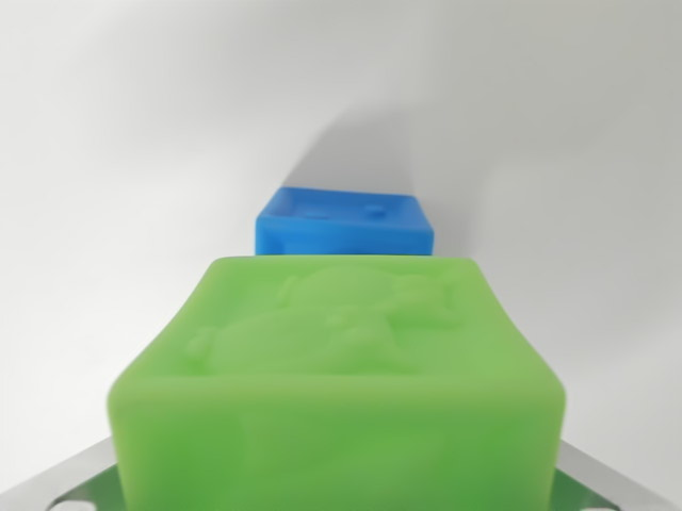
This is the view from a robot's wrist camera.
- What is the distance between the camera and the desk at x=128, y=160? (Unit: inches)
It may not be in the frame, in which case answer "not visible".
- 8 in.
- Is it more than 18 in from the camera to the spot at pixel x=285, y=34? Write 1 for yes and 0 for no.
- 0
